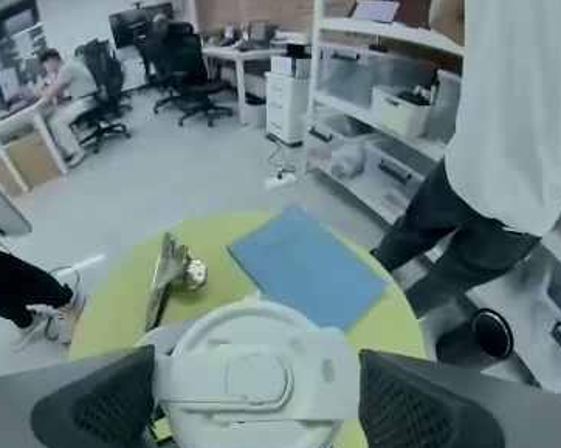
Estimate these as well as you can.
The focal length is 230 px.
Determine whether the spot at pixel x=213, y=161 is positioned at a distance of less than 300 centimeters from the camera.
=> yes
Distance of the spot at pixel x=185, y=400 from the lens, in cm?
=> 9.1
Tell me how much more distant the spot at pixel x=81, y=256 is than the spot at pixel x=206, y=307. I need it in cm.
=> 86.1
